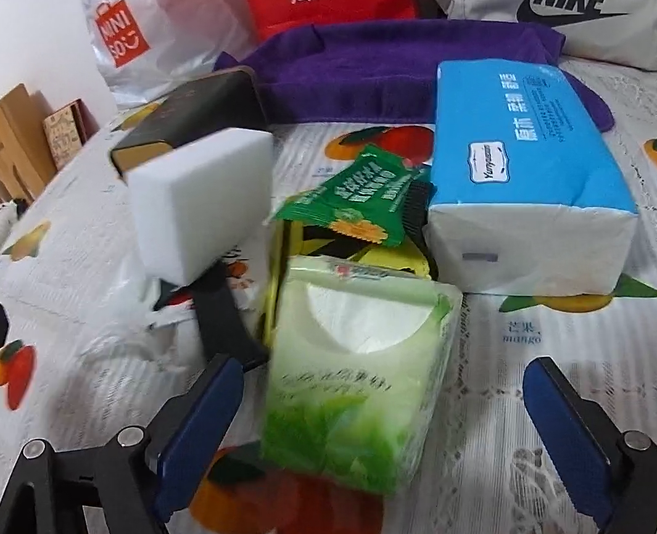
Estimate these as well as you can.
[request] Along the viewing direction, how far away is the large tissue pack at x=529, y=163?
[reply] 13.3 cm
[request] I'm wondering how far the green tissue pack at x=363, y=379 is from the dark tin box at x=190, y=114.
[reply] 22.6 cm
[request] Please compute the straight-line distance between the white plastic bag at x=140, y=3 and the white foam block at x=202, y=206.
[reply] 42.4 cm
